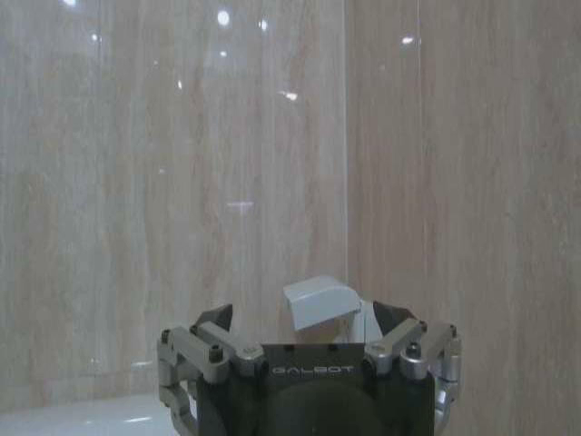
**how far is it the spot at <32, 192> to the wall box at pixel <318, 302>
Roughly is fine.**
50 centimeters.

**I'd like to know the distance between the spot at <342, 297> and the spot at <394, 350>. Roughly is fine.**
32 centimeters.

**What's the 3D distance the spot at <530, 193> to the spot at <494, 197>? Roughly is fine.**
3 centimeters.

